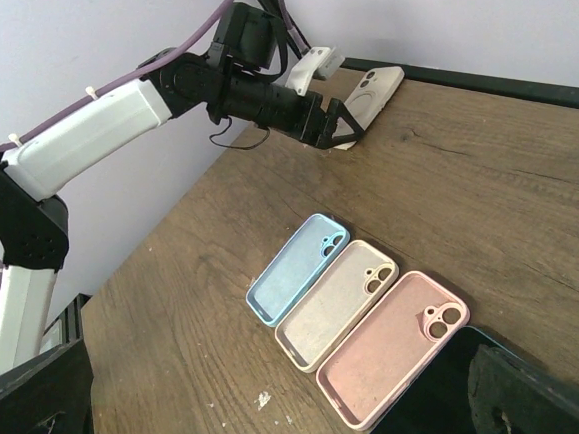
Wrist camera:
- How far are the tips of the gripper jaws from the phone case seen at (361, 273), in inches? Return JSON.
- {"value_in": 13.9}
